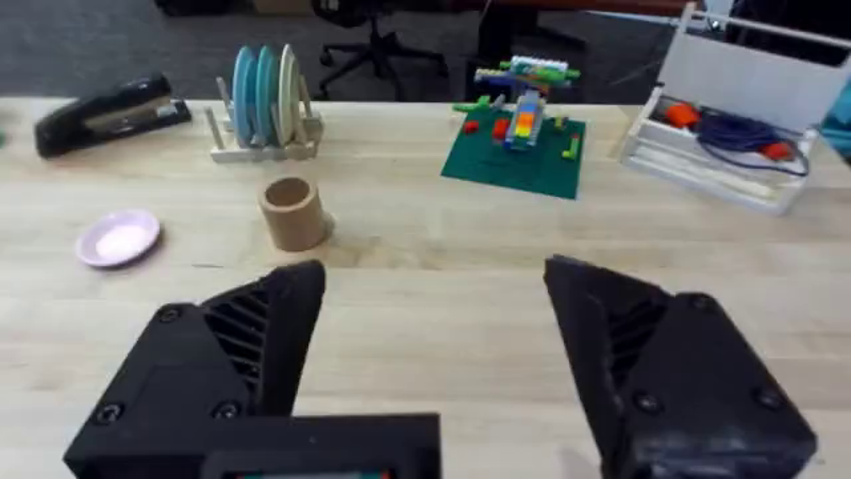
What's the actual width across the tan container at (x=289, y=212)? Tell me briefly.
Around 55 millimeters across.
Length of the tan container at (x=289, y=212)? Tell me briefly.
My estimate is 77 millimeters.
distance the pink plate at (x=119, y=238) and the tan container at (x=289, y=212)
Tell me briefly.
Around 201 millimeters.
